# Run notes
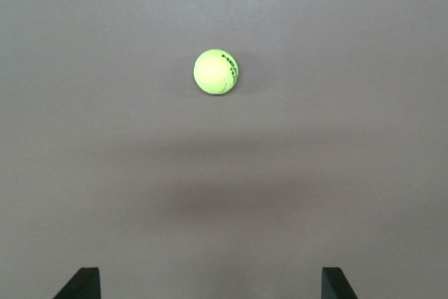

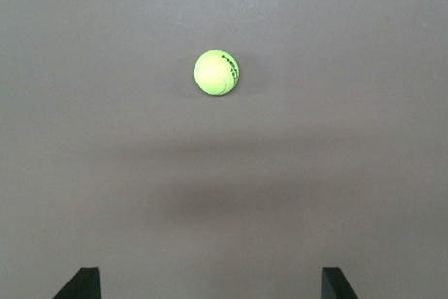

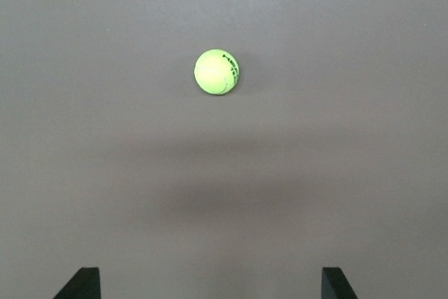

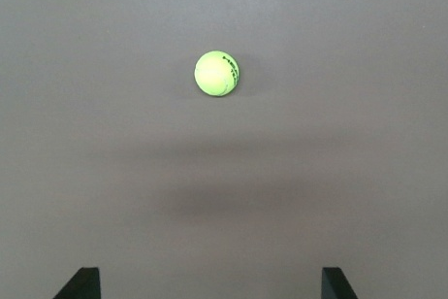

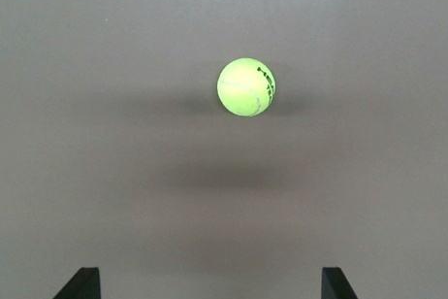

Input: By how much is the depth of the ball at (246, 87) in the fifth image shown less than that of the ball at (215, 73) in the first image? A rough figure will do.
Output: 13 cm.
